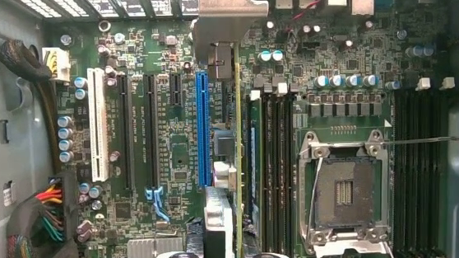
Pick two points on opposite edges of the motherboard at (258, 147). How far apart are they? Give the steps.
Physical size: about 31.3 cm
Edge pixels: (61, 144), (443, 151)
Size in pixels = sqrt((443 - 61)^2 + (151 - 144)^2) = 382 px
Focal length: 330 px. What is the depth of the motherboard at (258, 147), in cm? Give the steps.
Depth = focal length * physical size / size in pixels = 330 * 31.3 / 382 = 27.0 cm
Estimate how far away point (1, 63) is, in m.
0.196
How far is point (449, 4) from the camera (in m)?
0.263
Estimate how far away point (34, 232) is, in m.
0.204
